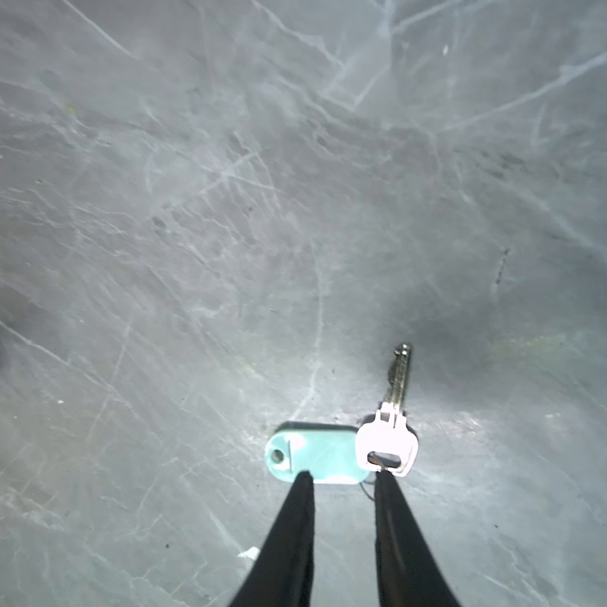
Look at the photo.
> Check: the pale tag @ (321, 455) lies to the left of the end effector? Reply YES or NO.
YES
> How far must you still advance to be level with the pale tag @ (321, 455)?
43 mm
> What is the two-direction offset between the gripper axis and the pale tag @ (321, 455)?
left: 11 mm, then down: 38 mm
